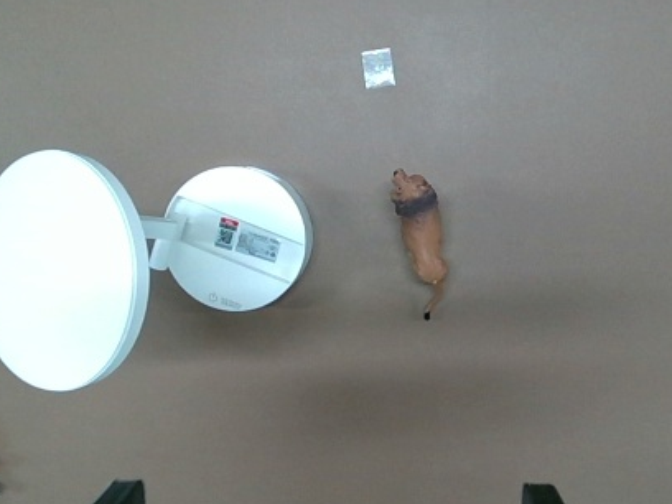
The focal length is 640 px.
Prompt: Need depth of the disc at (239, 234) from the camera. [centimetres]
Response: 52.2 centimetres.

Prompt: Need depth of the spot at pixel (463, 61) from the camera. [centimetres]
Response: 51.1 centimetres.

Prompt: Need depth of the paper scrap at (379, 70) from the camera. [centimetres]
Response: 52.0 centimetres.

